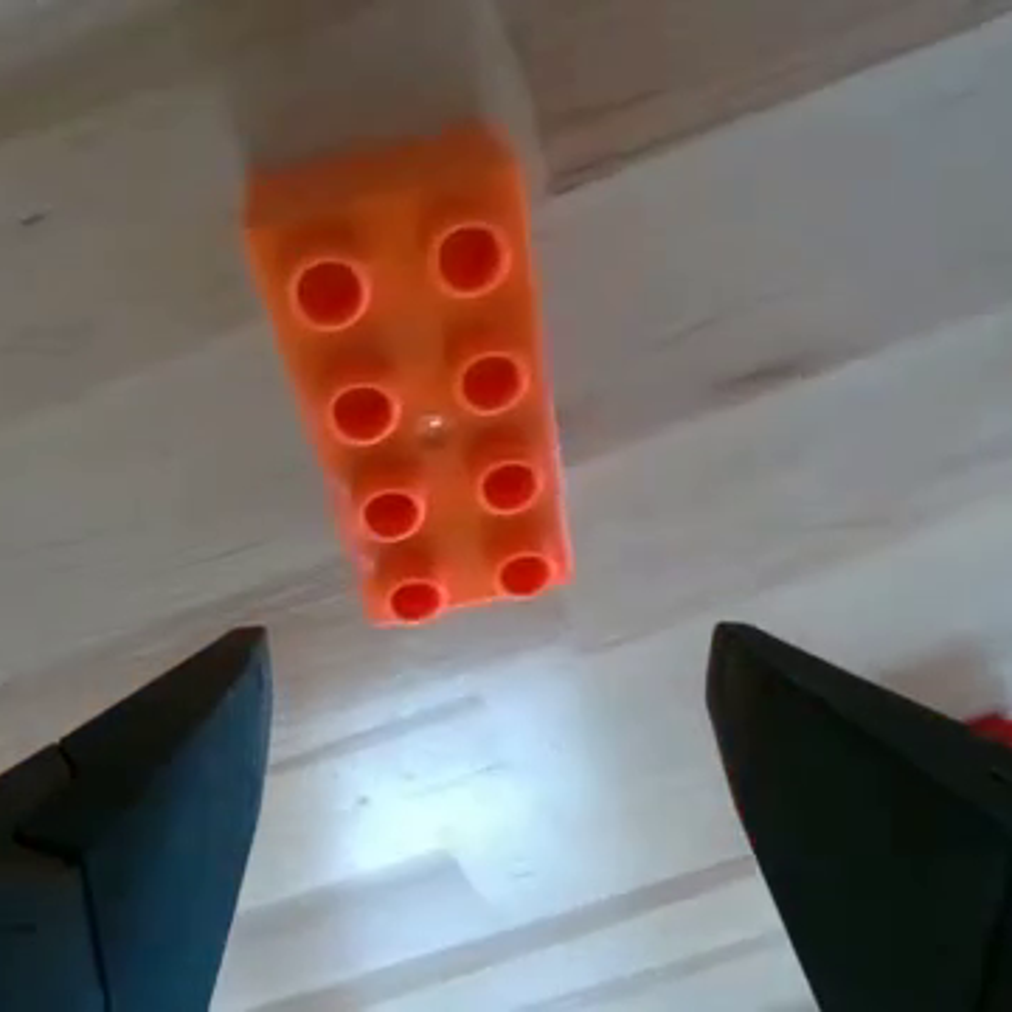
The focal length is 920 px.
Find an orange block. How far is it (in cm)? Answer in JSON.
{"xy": [411, 380], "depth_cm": 11.3}
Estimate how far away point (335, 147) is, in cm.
11.6
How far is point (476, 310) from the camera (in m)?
0.11
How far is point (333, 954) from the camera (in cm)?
23.6
